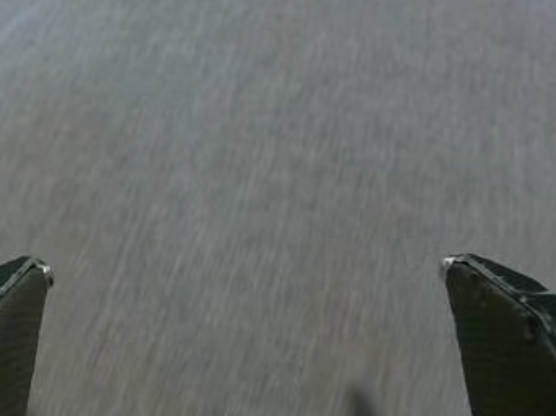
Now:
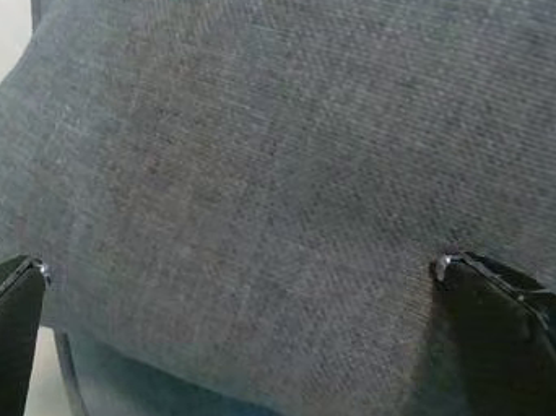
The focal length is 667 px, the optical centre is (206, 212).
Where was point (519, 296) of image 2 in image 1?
on the gripper
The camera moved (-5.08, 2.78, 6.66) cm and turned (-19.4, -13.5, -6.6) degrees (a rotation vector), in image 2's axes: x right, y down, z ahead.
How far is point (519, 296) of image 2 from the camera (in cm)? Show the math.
Same point in image 1: it moves with the camera, so can't triangulate
Estimated depth: about 8.9 cm
